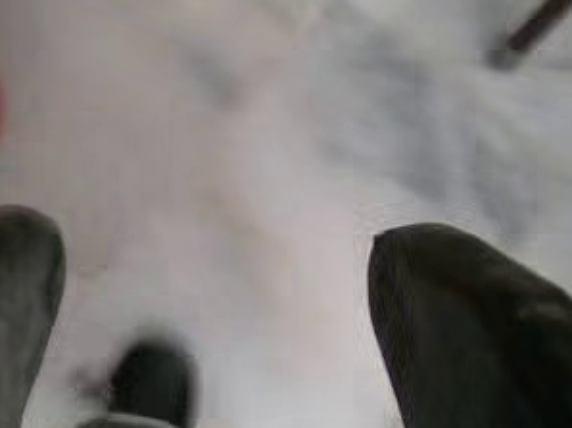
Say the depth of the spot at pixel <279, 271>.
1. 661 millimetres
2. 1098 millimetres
1
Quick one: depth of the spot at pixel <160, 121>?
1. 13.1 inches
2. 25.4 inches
2
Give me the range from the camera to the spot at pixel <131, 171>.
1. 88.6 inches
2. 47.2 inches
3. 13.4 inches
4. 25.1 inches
4
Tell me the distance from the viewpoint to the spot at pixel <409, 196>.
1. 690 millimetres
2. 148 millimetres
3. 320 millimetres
1
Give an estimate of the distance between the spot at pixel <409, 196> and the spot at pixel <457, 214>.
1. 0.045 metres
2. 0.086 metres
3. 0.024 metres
1
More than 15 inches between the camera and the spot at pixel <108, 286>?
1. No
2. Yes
2
